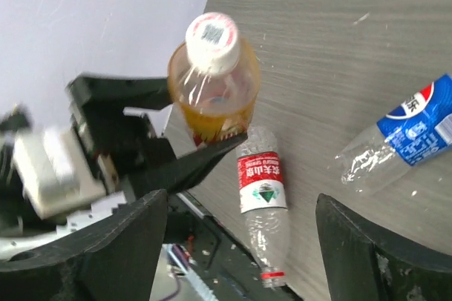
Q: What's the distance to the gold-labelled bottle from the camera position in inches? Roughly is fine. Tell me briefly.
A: Roughly 7 inches from the viewpoint.
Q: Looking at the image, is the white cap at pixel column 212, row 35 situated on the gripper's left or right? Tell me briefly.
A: I'd say left.
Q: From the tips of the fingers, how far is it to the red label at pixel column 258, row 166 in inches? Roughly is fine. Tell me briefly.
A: approx 12 inches
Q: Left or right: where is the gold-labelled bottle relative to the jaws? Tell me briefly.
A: Left, I think.
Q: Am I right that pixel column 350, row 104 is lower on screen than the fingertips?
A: No.
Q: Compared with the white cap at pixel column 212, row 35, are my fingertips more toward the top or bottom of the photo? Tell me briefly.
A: The fingertips are nearer the bottom of the photo than the white cap at pixel column 212, row 35.
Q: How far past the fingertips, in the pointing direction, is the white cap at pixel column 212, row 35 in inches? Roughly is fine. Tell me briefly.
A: Around 3 inches forward.
